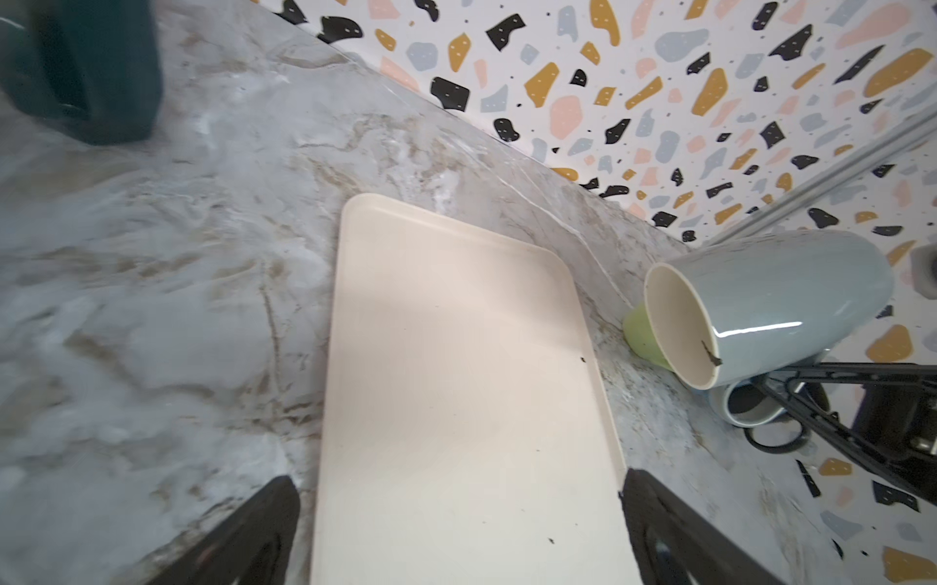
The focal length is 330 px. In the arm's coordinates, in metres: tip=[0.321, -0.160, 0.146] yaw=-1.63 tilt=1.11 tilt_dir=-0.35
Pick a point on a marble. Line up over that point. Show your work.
Marble: at (167, 242)
Spot straight below the gripper: (349, 509)
Offset right in the image ≈ -0.137 m
Offset up in the image ≈ 0.134 m
Image right, in the arm's axes = (cos(yaw), sin(yaw)) = (cos(-1.63), sin(-1.63)) = (-0.059, -0.998)
Image up, in the arm's axes = (-sin(yaw), cos(yaw)) = (0.998, -0.059)
Move = offset right × image right + offset up × image up = -0.137 × (-0.059, -0.998) + 0.134 × (0.998, -0.059) = (0.142, 0.129) m
Goal = tip + move = (0.321, -0.160) + (0.142, 0.129) = (0.463, -0.031) m
Distance to move = √(0.142² + 0.129²) = 0.192 m
Lined up already (within 0.02 m)? 0.192 ≥ 0.02, so no
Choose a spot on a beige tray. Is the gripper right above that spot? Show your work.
Beige tray: at (473, 470)
Spot straight below the gripper: (349, 509)
Offset right in the image ≈ 0.086 m
Offset up in the image ≈ 0.024 m
Image right, in the arm's axes = (cos(yaw), sin(yaw)) = (cos(-1.63), sin(-1.63)) = (-0.059, -0.998)
Image up, in the arm's axes = (-sin(yaw), cos(yaw)) = (0.998, -0.059)
Move = offset right × image right + offset up × image up = 0.086 × (-0.059, -0.998) + 0.024 × (0.998, -0.059) = (0.019, -0.087) m
Goal = tip + move = (0.321, -0.160) + (0.019, -0.087) = (0.340, -0.247) m
Distance to move = √(0.019² + (-0.087)²) = 0.089 m
Lined up (within 0.02 m)? 0.089 ≥ 0.02, so no
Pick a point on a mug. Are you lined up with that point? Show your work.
Mug: at (749, 303)
Spot straight below the gripper: (349, 509)
Offset right in the image ≈ 0.163 m
Offset up in the image ≈ 0.090 m
Image right, in the arm's axes = (cos(yaw), sin(yaw)) = (cos(-1.63), sin(-1.63)) = (-0.059, -0.998)
Image up, in the arm's axes = (-sin(yaw), cos(yaw)) = (0.998, -0.059)
Move = offset right × image right + offset up × image up = 0.163 × (-0.059, -0.998) + 0.090 × (0.998, -0.059) = (0.080, -0.168) m
Goal = tip + move = (0.321, -0.160) + (0.080, -0.168) = (0.401, -0.328) m
Distance to move = √(0.080² + (-0.168)²) = 0.186 m
Lined up (within 0.02 m)? 0.186 ≥ 0.02, so no
